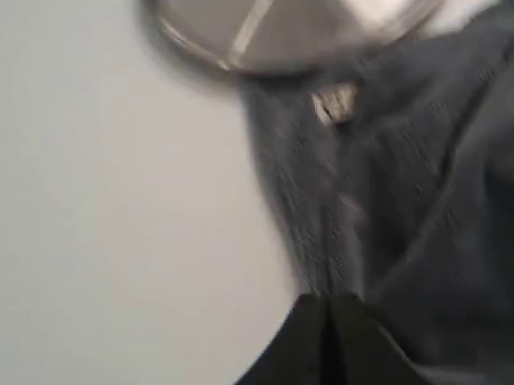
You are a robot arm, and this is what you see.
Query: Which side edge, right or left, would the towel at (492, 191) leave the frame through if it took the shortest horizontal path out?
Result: right
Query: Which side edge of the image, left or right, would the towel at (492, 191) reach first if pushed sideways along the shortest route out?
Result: right
